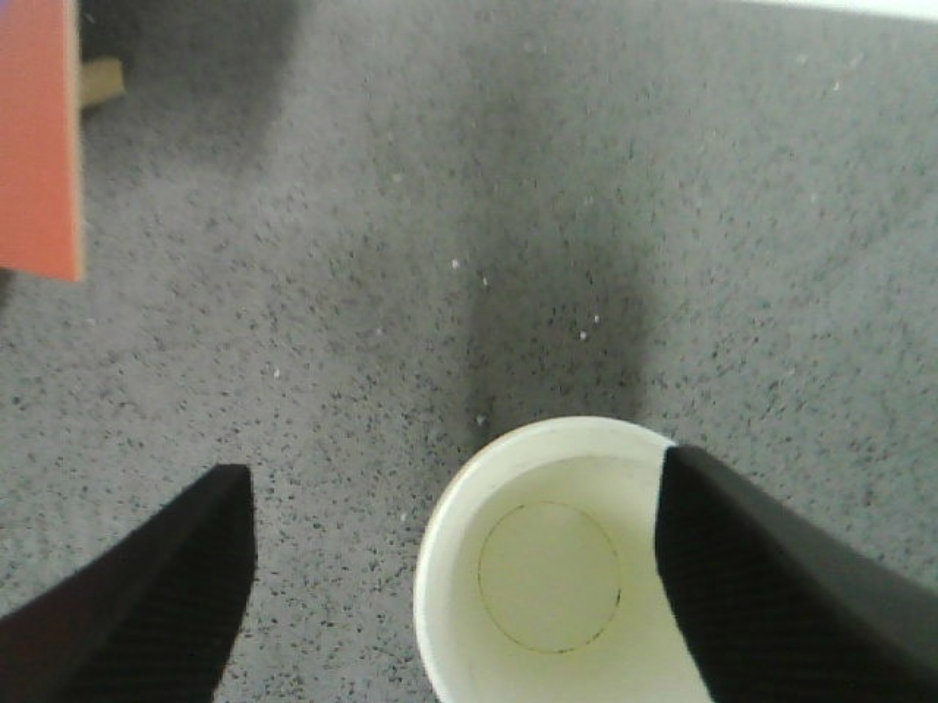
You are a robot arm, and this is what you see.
The side offset from the fingertips to the cup located at <543, 607> works out to 38 millimetres right.
For the arm to point straight at the cup located at <543, 607>, its up/down shift in the gripper's own frame is 144 millimetres down.
Moving straight along its axis, the tool tip reaches the level of the cup located at <543, 607> after 131 millimetres.
